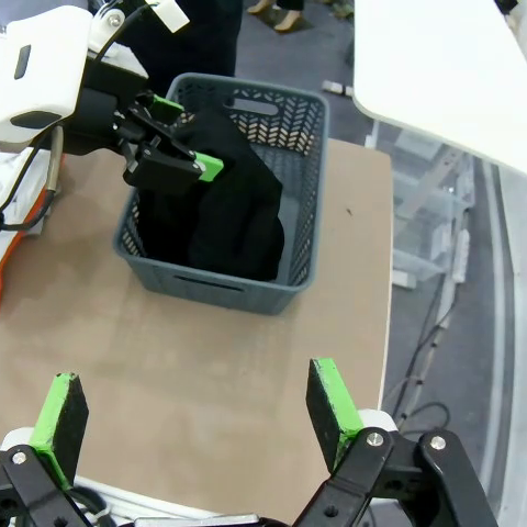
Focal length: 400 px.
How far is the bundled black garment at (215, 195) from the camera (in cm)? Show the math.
True size ~ 16.9 cm
Opposite edges: (201, 268), (231, 122)
Size in the image = sqrt((231 - 201)**2 + (268 - 122)**2) = 149 px
Depth = focal length * true size / size in the image = 400 * 16.9 / 149 = 45.4 cm
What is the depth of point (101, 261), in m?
0.56
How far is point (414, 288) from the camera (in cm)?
148.8
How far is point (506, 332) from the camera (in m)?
1.38
